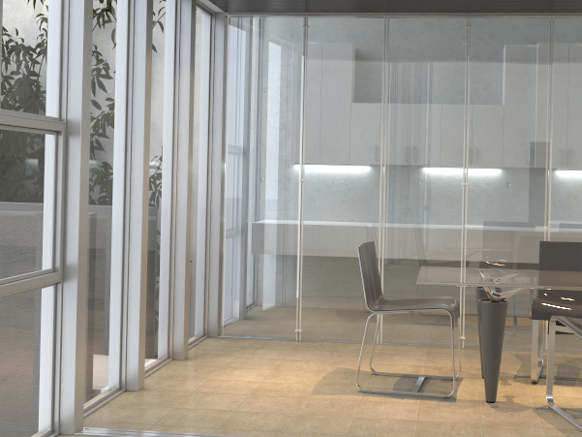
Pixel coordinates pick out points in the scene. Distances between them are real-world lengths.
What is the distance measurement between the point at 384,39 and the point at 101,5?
2.73m

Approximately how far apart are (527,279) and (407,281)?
5.65 feet

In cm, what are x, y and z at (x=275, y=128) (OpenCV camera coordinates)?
(-13, -75, 710)

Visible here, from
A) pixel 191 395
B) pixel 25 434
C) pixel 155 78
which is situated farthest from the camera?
pixel 155 78

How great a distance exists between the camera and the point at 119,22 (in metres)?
5.23

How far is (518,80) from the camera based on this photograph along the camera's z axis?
22.1 feet

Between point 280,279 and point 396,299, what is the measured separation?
1504 millimetres

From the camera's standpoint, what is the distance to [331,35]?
698cm

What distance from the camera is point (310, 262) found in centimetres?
709

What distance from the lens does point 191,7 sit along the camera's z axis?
20.5 feet

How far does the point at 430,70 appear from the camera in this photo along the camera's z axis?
686cm

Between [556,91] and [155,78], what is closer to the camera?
[155,78]

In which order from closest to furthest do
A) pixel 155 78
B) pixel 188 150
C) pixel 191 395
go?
pixel 191 395 < pixel 155 78 < pixel 188 150

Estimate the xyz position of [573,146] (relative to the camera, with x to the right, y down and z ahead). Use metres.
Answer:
(2.25, -0.57, 6.69)

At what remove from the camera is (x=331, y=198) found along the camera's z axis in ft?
23.1

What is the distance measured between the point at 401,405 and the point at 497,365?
635 mm

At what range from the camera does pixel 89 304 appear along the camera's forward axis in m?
4.98

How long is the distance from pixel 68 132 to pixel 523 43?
3.85 meters

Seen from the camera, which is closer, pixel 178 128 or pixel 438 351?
pixel 178 128

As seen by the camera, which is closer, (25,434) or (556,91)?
(25,434)

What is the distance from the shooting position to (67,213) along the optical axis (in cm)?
453

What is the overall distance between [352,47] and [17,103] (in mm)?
3492

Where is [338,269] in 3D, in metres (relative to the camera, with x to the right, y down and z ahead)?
(0.39, 0.42, 7.07)
